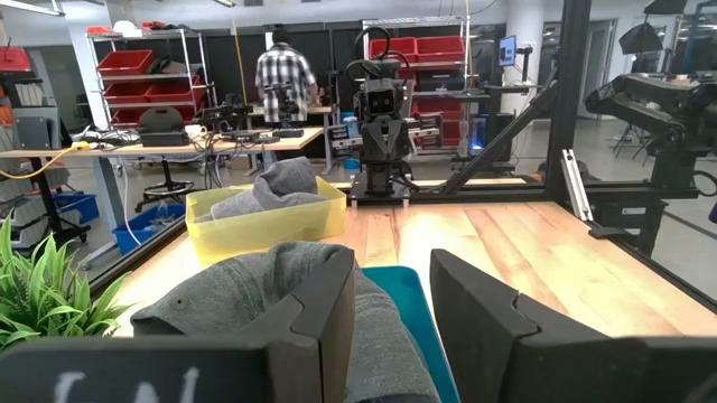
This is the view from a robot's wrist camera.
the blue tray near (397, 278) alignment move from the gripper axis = 24 millimetres right / 131 millimetres down
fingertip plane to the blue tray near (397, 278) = 210 millimetres
